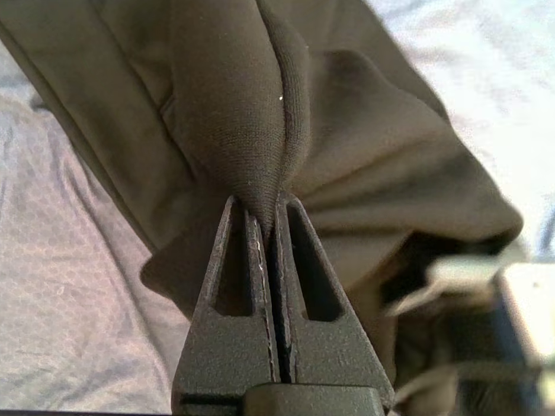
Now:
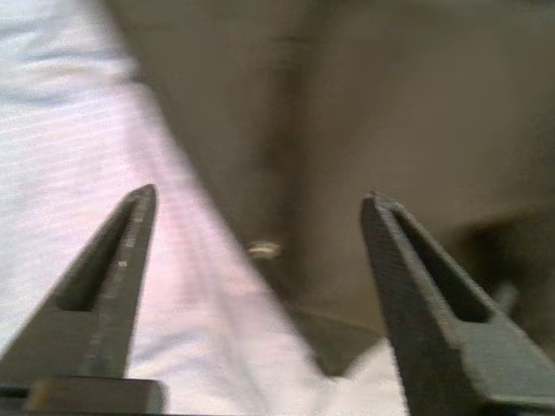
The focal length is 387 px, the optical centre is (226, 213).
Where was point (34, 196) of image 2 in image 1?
out of view
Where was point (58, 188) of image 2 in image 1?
out of view
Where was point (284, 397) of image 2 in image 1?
out of view
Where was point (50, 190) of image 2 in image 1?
out of view
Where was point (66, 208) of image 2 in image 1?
out of view
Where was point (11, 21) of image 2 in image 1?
out of view
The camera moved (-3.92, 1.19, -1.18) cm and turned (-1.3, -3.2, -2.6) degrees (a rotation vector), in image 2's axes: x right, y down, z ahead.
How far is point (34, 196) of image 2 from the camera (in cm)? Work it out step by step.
In image 1: out of view, so can't triangulate
Estimated depth ≈ 28.2 cm
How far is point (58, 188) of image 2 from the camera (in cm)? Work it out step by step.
In image 1: out of view, so can't triangulate
Estimated depth ≈ 28.9 cm
